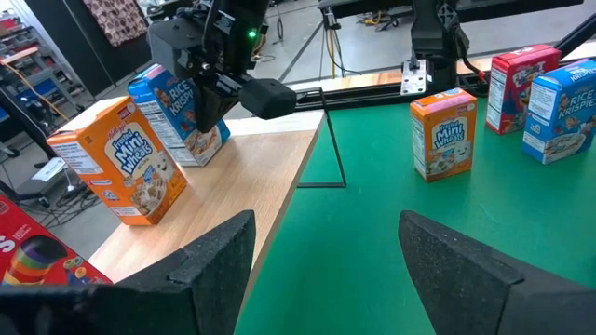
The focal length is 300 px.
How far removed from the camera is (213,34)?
284 millimetres

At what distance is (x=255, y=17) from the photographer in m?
0.301

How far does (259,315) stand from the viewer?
0.373 m

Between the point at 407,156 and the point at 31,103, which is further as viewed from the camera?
the point at 31,103

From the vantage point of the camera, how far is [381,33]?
12.038 feet

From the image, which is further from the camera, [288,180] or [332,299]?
[332,299]

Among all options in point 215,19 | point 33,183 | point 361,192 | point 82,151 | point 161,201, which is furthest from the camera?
point 33,183

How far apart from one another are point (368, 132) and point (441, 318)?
1.806 feet

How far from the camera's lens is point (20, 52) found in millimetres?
3722

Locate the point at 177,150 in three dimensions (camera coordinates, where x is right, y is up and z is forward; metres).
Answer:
(-0.156, 0.026, 0.382)

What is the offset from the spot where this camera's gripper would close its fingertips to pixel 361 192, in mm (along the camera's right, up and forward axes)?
(89, -16, 378)

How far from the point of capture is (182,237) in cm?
30.0

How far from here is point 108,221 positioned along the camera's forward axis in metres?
2.141

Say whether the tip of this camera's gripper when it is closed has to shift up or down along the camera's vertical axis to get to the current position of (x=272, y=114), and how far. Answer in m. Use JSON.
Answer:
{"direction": "up", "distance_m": 0.076}

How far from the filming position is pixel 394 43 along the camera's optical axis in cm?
333.0

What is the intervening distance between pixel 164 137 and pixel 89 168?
0.350 feet

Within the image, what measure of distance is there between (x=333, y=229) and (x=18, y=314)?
42.2 cm

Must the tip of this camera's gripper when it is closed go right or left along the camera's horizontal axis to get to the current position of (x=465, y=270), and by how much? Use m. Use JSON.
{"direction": "right", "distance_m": 0.028}

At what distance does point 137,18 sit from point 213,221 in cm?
635.8

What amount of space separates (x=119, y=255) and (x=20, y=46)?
17.773ft

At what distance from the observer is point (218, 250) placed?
0.073 meters

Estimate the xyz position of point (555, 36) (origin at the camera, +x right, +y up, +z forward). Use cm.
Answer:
(205.2, 107.8, 240.4)

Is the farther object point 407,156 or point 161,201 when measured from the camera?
point 407,156

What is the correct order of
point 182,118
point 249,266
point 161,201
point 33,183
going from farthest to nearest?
point 33,183
point 182,118
point 161,201
point 249,266

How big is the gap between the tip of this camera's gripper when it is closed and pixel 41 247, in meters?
0.237

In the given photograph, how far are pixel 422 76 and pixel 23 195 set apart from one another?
10.858 feet

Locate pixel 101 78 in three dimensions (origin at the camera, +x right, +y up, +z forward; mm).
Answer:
(-3254, 1500, 4872)
